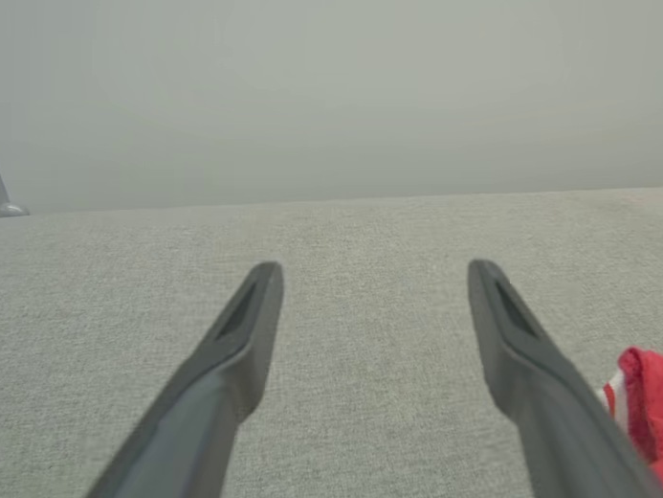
| the point at (x=298, y=329) camera depth | 25.8 centimetres |
| the point at (x=378, y=104) camera depth | 56.8 centimetres |
| the point at (x=423, y=389) camera depth | 22.6 centimetres |
